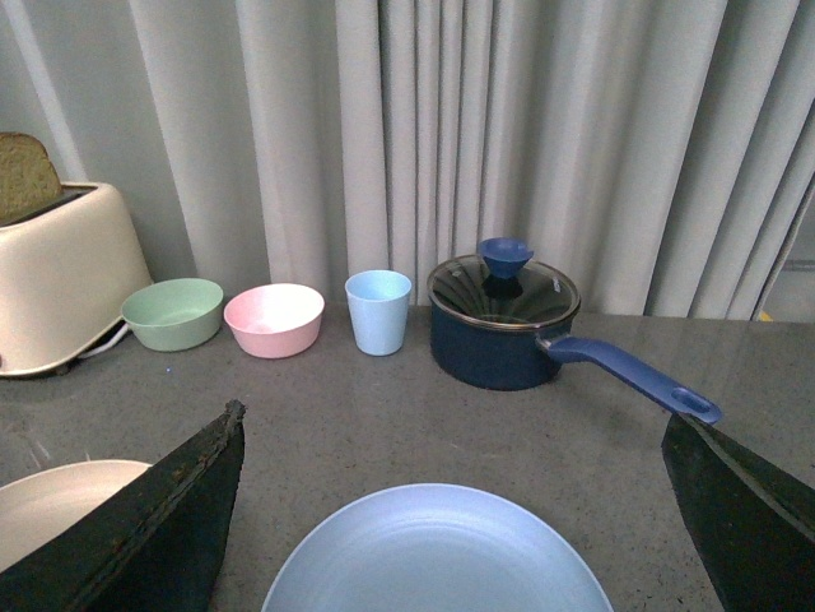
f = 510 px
From the viewpoint of this photo, the light blue plate seen at (x=439, y=556) is 37.0cm away.
Seen from the hand camera, aiming at the light blue plate seen at (x=439, y=556) calls for a shift down.
